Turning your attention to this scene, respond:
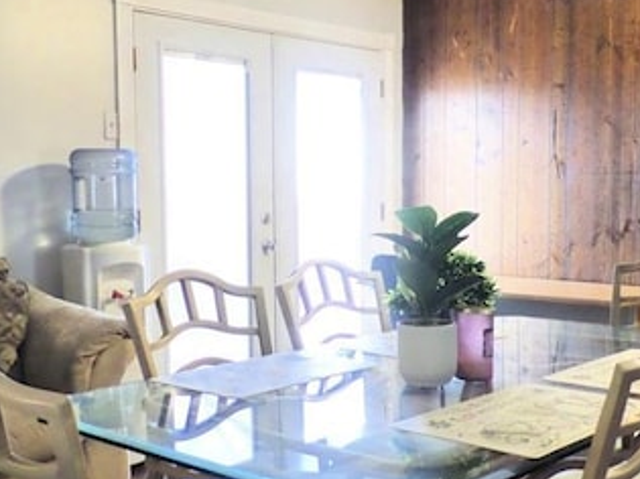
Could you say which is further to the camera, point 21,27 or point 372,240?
point 372,240

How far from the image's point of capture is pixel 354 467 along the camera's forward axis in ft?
4.77

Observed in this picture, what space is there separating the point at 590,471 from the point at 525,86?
3710mm

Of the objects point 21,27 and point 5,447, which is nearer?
point 5,447

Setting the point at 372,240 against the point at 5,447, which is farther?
the point at 372,240

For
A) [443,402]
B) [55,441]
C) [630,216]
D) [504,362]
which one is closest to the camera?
[55,441]

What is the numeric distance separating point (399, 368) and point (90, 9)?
237cm

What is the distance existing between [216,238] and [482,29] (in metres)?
1.89

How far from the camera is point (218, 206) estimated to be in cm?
428

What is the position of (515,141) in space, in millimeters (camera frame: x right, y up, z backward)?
(1042, 524, -4859)

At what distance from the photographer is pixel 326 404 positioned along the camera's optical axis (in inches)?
73.7

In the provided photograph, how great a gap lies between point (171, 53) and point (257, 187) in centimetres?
76

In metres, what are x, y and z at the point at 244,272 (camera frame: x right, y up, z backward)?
(-0.36, -0.16, -4.40)

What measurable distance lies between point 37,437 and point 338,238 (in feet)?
7.91

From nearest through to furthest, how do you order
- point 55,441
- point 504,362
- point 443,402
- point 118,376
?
1. point 55,441
2. point 443,402
3. point 504,362
4. point 118,376

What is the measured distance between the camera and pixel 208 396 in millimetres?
1956

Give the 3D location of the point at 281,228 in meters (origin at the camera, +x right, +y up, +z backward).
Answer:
(-0.19, 0.05, -4.56)

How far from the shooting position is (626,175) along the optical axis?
4.45 meters

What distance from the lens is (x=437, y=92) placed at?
16.9 feet

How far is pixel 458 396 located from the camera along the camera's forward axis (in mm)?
1913

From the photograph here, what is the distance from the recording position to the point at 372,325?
5.06 m

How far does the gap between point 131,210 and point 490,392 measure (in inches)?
86.9

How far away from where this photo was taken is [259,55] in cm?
442
